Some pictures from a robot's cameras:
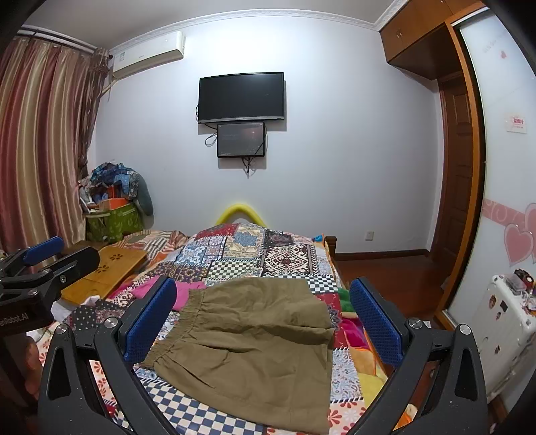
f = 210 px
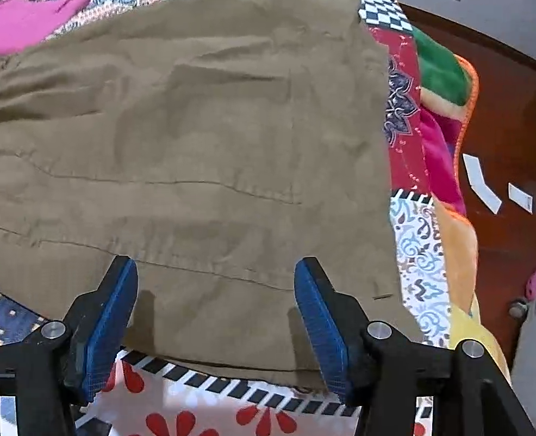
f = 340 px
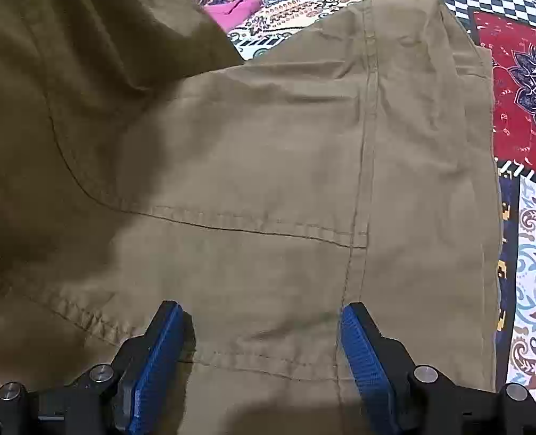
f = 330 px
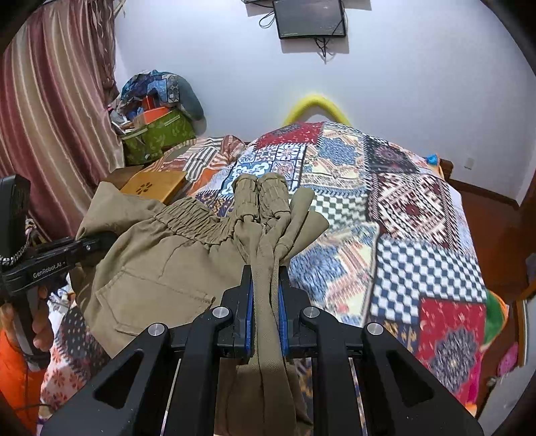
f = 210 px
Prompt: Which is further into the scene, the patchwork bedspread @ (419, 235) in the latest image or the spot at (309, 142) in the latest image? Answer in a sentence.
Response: Ranking the patchwork bedspread @ (419, 235) in the latest image and the spot at (309, 142) in the latest image by depth, the farther comes out as the spot at (309, 142) in the latest image.

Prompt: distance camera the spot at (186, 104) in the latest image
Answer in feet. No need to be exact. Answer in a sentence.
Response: Along the camera's viewing axis, the spot at (186, 104) in the latest image is 4 ft out.

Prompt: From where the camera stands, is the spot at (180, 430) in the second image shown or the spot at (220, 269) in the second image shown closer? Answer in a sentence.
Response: The nearer to the camera, of the spot at (180, 430) in the second image shown and the spot at (220, 269) in the second image shown, is the spot at (180, 430) in the second image shown.

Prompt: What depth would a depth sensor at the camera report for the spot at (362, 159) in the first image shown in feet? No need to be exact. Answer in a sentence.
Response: The spot at (362, 159) in the first image shown lies at roughly 5 ft from the camera.

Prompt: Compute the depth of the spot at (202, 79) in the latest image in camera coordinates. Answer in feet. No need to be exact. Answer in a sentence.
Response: Along the camera's viewing axis, the spot at (202, 79) in the latest image is 4 ft out.

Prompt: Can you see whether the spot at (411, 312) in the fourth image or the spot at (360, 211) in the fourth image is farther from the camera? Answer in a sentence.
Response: Comparing the spot at (360, 211) in the fourth image and the spot at (411, 312) in the fourth image, the more distant object is the spot at (360, 211) in the fourth image.

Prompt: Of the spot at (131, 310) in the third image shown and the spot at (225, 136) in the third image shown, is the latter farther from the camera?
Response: Yes.

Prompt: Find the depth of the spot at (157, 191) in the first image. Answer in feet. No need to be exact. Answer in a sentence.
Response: Relative to the camera, the spot at (157, 191) in the first image sits at a depth of 6 ft.

